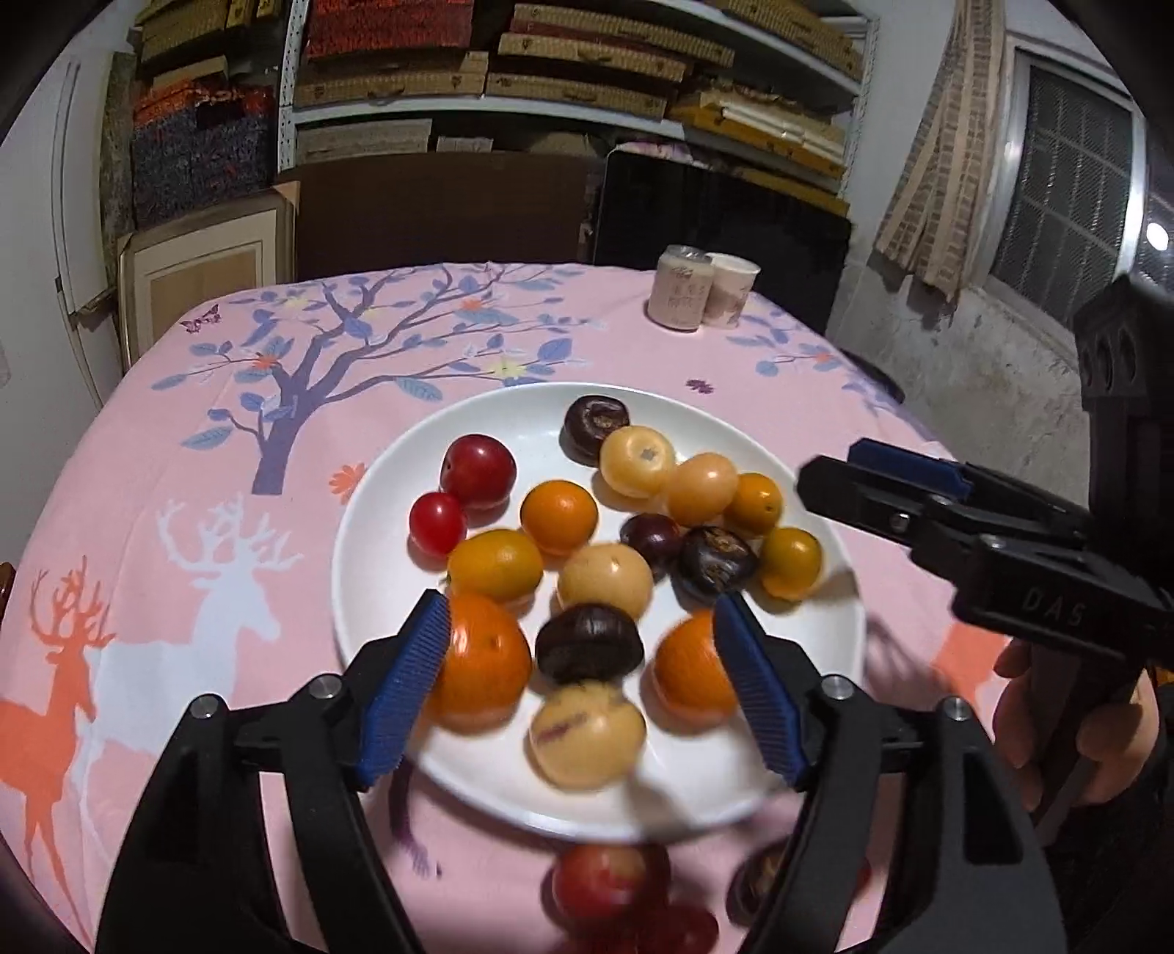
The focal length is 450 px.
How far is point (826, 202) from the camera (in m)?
1.24
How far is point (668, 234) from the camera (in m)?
1.18
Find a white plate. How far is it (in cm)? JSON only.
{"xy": [706, 780], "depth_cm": 14.3}
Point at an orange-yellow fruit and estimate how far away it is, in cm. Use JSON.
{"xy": [560, 514], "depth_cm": 20.6}
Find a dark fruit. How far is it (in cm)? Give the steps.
Location: (593, 641)
Edge pixels: (535, 647), (639, 639)
Span in pixels = √((639 - 535)² + (647 - 639)²) = 104 px
True span ≈ 3.9 cm
Depth = focal length × true span / span in pixels = 450 × 3.9 / 104 = 16.9 cm
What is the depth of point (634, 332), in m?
0.46
